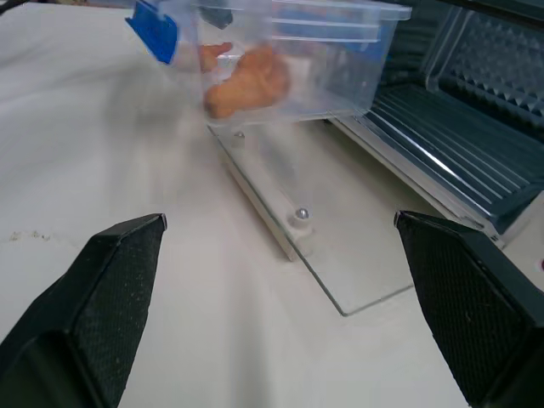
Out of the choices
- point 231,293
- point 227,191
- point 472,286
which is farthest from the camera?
point 227,191

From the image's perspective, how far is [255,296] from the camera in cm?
20.2

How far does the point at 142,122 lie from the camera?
33.9cm

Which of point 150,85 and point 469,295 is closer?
point 469,295

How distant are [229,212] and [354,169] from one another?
14.4 cm

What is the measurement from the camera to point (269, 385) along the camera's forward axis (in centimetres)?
16.2

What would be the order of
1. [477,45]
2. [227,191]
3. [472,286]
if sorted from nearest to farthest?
[472,286] → [227,191] → [477,45]

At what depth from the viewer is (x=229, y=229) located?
0.792 ft

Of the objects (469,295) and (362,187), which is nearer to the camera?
(469,295)

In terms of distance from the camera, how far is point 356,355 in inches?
7.05

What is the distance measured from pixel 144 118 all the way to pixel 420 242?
1.057 ft

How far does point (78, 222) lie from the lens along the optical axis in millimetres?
224

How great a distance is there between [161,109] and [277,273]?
245mm

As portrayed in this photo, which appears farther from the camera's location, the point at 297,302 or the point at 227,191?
the point at 227,191

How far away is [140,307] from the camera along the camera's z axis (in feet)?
0.265

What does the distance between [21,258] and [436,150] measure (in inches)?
13.86

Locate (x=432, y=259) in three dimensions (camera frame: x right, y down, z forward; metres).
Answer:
(0.040, 0.014, 0.083)

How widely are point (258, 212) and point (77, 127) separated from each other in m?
0.197

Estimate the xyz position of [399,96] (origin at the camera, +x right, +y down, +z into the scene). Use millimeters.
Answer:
(171, -138, 437)

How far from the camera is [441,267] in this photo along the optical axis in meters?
0.078

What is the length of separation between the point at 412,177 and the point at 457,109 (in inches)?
8.14

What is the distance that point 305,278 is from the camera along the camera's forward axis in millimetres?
217

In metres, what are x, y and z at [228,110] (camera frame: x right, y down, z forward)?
(-0.028, -0.064, 0.237)
